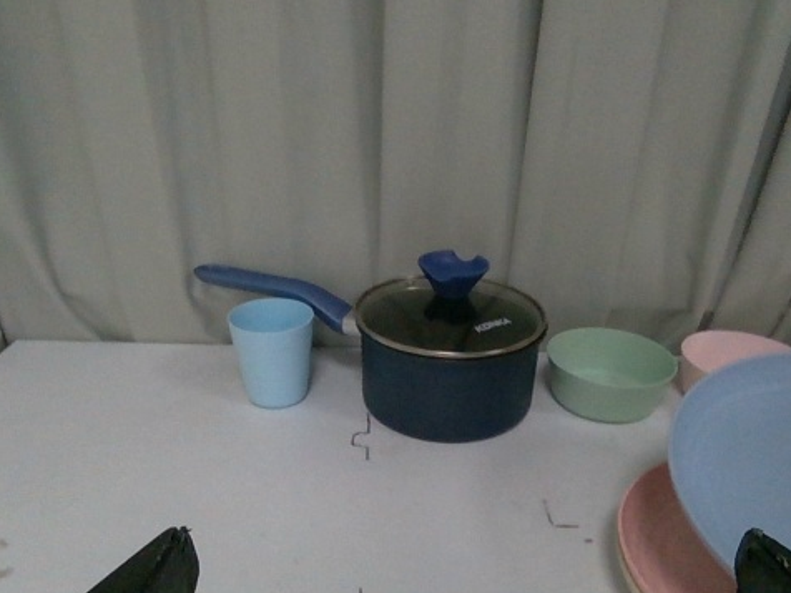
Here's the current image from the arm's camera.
Prompt: Could you work out how far sideways the hand needs to shift to line up with the pink plate near (x=675, y=560)?
Response: right by 17.8 cm

Prompt: How far forward, along the gripper's axis, is the pink plate near (x=675, y=560) from the tips of the jaws?
Response: approx. 24.4 cm

Prompt: Homework: in the wrist camera image, how far above or below the gripper axis is the pink plate near (x=675, y=560)?
Response: down by 24.3 cm

